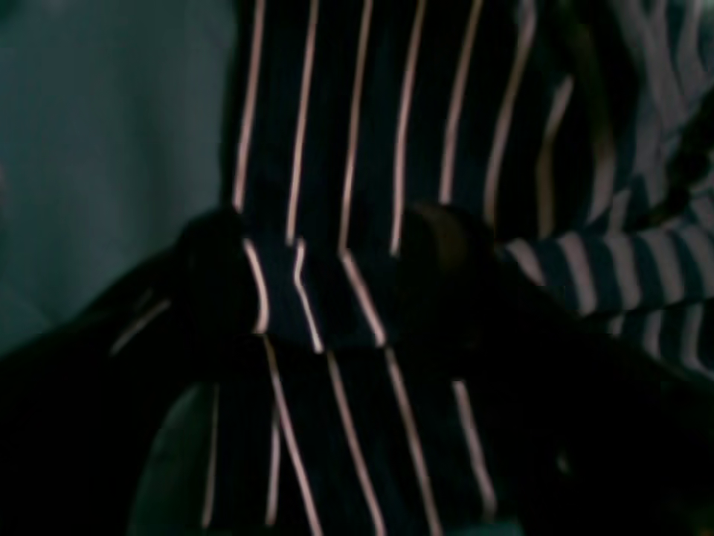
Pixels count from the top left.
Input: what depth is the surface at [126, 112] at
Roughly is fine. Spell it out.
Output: Eighteen centimetres.
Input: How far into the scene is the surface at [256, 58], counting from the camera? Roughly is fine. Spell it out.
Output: Twenty centimetres.
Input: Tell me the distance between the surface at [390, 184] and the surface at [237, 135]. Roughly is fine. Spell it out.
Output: Eight centimetres.
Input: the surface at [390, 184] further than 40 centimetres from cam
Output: No.
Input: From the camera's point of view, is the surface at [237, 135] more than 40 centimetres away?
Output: No.
